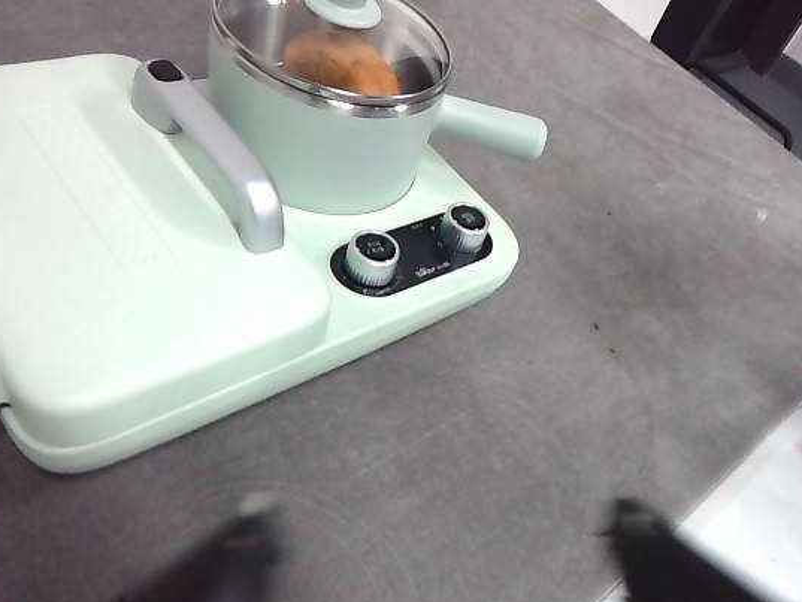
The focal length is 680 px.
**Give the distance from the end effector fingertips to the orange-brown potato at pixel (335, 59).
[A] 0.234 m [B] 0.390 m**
B

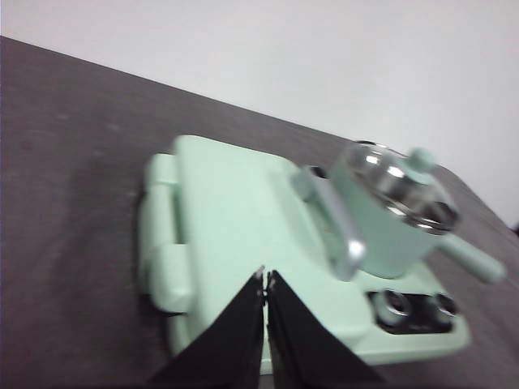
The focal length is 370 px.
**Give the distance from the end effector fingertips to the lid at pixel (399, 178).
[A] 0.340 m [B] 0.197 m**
A

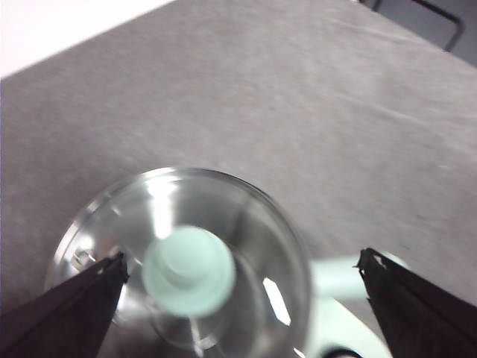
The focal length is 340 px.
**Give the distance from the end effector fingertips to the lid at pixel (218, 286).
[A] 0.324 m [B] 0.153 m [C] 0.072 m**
C

